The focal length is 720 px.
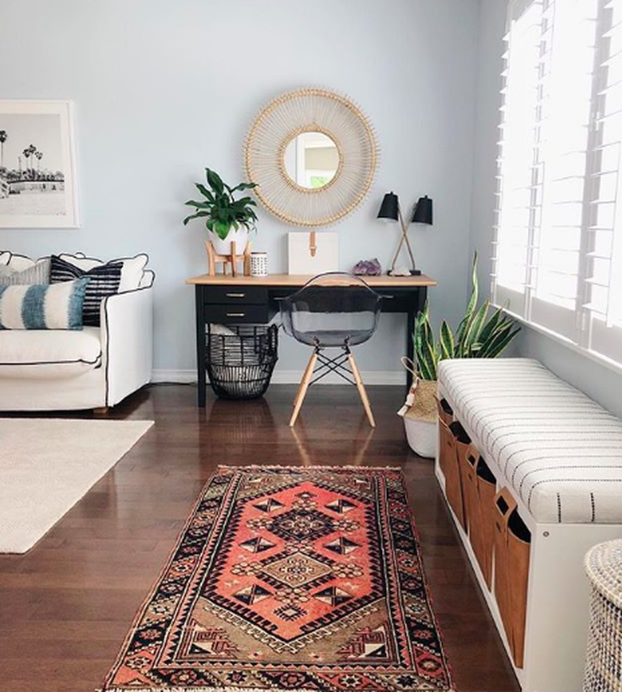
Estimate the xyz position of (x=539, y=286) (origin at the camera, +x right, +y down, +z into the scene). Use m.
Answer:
(0.94, -0.24, 2.97)

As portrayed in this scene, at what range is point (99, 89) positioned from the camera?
468cm

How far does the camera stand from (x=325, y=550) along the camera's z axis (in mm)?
2439

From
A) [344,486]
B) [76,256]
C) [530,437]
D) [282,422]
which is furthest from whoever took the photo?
[76,256]

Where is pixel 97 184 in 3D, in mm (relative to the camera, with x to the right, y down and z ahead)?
(-1409, -1067, 4773)

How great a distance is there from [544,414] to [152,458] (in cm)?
192

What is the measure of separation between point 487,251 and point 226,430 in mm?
1827

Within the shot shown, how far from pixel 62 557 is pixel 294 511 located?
0.85 meters

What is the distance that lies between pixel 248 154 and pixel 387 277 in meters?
1.21

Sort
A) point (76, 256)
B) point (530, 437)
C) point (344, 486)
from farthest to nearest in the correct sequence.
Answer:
point (76, 256)
point (344, 486)
point (530, 437)

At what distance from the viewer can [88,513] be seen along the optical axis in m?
2.75

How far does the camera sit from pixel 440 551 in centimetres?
245

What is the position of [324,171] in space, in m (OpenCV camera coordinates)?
(0.08, -1.13, 4.66)

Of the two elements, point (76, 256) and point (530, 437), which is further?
point (76, 256)

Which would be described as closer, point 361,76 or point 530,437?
point 530,437

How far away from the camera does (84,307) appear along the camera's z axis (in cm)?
430

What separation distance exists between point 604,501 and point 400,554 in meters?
0.98

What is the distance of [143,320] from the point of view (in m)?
4.59

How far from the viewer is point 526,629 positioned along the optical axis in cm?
163

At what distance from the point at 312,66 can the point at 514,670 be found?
152 inches

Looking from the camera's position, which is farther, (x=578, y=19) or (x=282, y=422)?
(x=282, y=422)

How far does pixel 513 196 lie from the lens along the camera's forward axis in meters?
3.47

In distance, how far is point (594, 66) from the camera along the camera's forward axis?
2352mm
